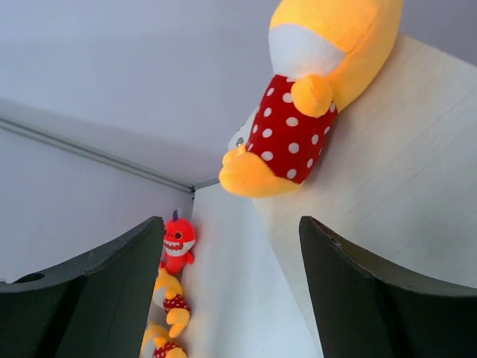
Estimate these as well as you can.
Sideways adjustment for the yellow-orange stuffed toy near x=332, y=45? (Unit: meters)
0.065 m right

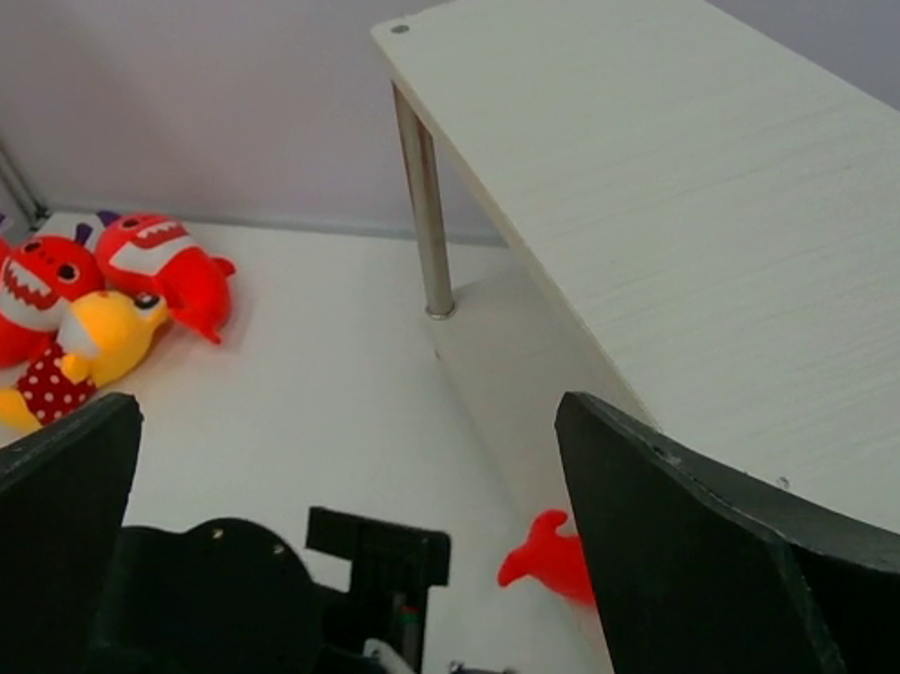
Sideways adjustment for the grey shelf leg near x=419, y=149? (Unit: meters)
0.048 m right

